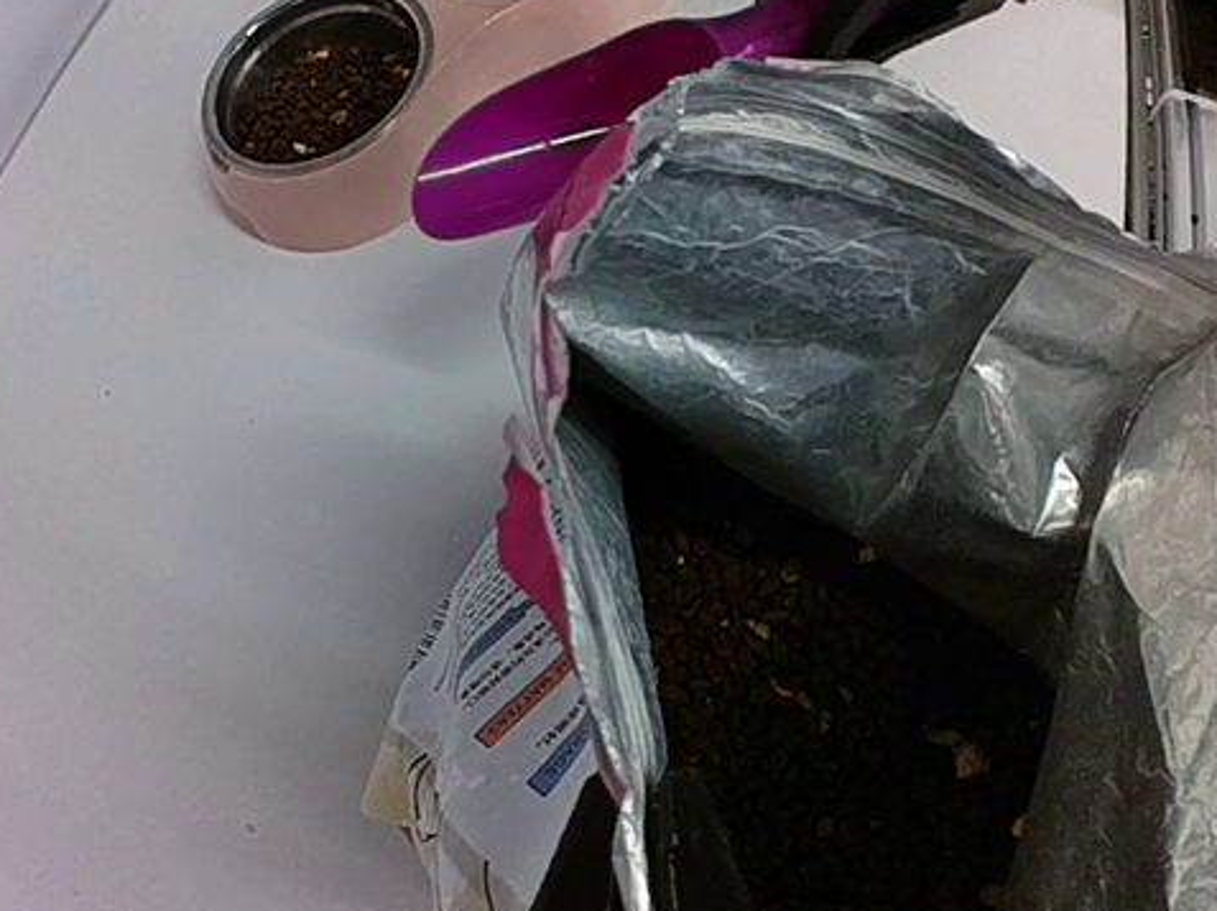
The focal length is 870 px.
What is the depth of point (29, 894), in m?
0.323
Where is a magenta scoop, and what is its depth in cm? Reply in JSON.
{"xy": [503, 159], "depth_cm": 28.7}
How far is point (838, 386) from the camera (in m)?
0.183
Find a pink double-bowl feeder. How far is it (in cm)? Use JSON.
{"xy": [470, 39], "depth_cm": 42.2}
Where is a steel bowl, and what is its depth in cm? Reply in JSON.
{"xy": [368, 14], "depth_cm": 44.9}
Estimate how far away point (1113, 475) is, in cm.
16.5
